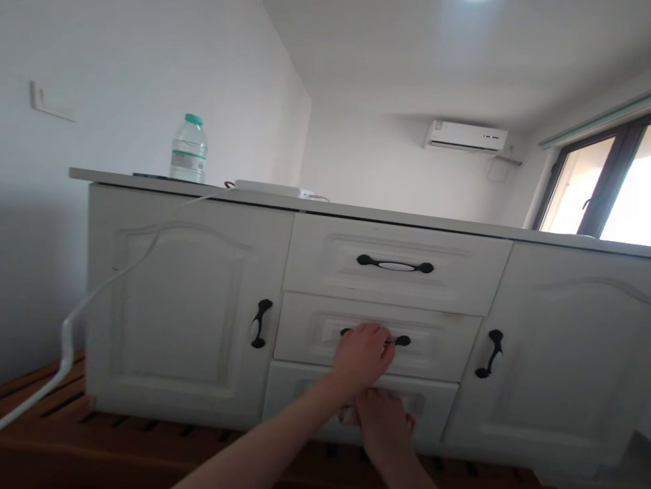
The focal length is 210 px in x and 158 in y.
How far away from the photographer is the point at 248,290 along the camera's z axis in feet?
1.540

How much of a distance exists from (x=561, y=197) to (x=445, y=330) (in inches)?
113.34

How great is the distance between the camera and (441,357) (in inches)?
15.49

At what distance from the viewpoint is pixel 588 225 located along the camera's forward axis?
129.8cm

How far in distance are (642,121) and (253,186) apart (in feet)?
8.293

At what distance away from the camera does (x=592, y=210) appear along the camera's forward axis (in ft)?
4.212

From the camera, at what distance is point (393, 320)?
398 mm

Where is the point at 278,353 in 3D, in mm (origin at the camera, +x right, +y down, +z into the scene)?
(-90, 304, 483)

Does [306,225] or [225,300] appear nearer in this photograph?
[306,225]

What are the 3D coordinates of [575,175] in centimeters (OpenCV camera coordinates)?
(254.1, -93.9, 160.2)

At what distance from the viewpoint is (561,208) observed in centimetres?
174.3

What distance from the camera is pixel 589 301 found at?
0.300m

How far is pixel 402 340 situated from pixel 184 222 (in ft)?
1.685

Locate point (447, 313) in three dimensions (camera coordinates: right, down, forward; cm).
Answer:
(23.8, 17.9, 37.1)

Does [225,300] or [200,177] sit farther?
[200,177]

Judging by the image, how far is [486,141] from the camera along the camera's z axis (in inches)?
75.94

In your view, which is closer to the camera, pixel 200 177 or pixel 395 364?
pixel 395 364

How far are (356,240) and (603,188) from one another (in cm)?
236.2

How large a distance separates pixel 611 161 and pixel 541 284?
219.8 centimetres

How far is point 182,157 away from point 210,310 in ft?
1.540

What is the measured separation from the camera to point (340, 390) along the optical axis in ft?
1.019
